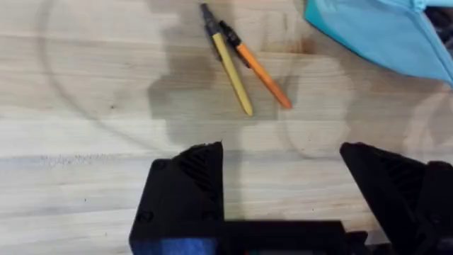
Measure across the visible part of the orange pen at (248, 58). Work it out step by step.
Real size ≈ 14.2 cm
Opposite edges: (219, 22), (288, 108)
Size in pixels = √((288 − 219)² + (108 − 22)²) = 110 px
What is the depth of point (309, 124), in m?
0.375
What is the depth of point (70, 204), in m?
0.346
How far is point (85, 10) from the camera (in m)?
0.265
